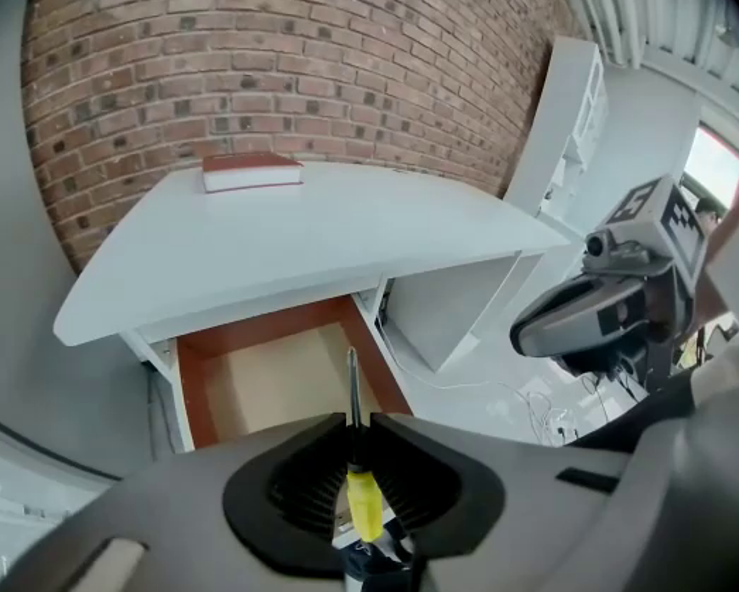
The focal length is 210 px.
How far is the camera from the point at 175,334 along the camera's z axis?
0.579 feet

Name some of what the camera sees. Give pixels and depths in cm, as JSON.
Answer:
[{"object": "open drawer", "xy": [269, 382], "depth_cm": 32.1}, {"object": "screwdriver", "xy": [361, 495], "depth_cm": 10.0}]

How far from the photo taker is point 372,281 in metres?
0.301

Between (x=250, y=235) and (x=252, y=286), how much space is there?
0.275 feet

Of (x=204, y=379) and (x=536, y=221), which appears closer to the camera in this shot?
(x=204, y=379)

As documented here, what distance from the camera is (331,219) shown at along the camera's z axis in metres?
0.251

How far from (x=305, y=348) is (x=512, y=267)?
62.9cm

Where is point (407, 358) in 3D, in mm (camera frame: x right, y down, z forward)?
(191, 306, 1023)

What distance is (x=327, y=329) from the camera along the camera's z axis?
41.4cm

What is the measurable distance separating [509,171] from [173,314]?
184.4cm

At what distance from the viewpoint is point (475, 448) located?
6.1cm

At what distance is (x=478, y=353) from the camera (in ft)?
3.730

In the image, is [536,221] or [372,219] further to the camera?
[536,221]

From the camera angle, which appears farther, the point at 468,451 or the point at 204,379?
the point at 204,379

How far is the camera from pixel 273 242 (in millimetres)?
187

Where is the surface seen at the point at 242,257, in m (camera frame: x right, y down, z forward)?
(-0.106, -0.033, 0.160)

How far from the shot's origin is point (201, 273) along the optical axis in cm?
13.6

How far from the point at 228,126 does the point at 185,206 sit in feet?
1.369
